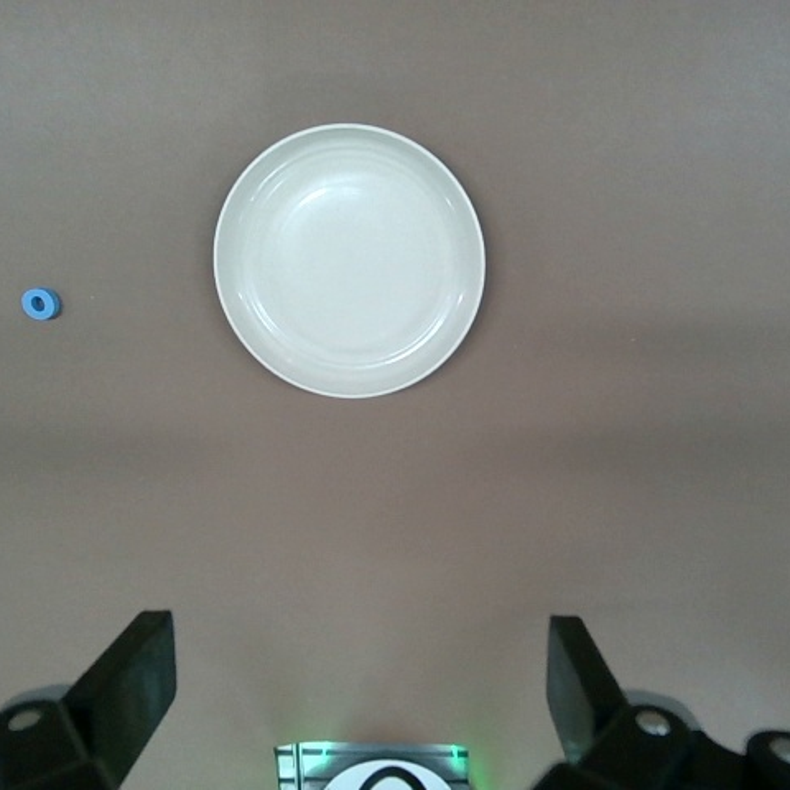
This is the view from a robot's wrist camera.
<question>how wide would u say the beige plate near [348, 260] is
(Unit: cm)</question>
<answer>19.8 cm</answer>
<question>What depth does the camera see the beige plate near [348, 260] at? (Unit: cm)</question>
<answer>48.3 cm</answer>
